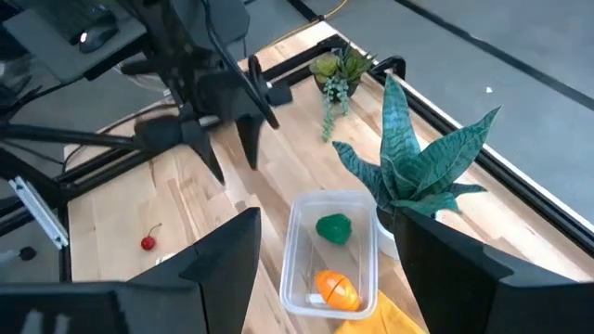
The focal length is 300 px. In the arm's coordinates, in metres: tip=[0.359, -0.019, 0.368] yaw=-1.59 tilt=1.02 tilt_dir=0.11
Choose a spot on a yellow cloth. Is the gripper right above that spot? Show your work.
Yellow cloth: at (388, 321)
Going straight down, the gripper lands: below the picture
Error right in the picture ≈ 0.032 m
Error up in the picture ≈ 0.027 m
Picture right, in the arm's axes = (cos(yaw), sin(yaw)) = (cos(-1.59), sin(-1.59)) = (-0.019, -1.000)
Picture up, in the arm's axes = (-sin(yaw), cos(yaw)) = (1.000, -0.019)
Move = error right · picture right + error up · picture up = 0.032 · (-0.019, -1.000) + 0.027 · (1.000, -0.019) = (0.026, -0.033) m
Goal = tip + move = (0.359, -0.019) + (0.026, -0.033) = (0.385, -0.052) m
Length of the move = √(0.026² + (-0.033)²) = 0.042 m
Lined up (within 0.02 m)? 0.042 ≥ 0.02, so no
